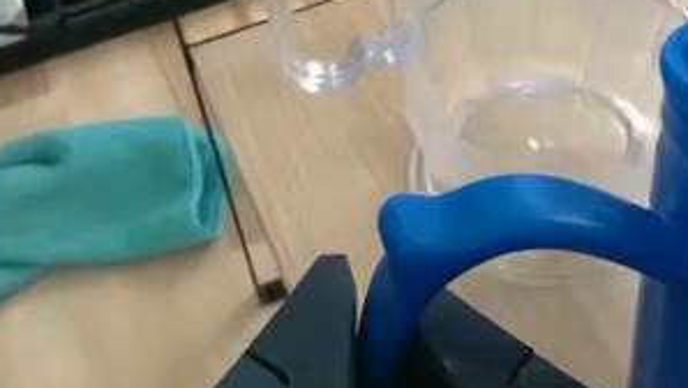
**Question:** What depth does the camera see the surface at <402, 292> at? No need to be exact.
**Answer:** It's about 8 cm away.

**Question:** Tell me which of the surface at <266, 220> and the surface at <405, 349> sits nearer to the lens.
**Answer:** I'd say the surface at <405, 349>.

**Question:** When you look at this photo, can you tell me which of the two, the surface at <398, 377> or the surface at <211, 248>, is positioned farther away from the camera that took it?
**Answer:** I'd go with the surface at <211, 248>.

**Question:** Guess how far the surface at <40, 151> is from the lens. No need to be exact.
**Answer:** Around 37 cm.

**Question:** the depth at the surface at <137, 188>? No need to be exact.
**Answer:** Roughly 37 cm.

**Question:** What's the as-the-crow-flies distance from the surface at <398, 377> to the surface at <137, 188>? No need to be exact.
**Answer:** About 30 cm, straight-line.

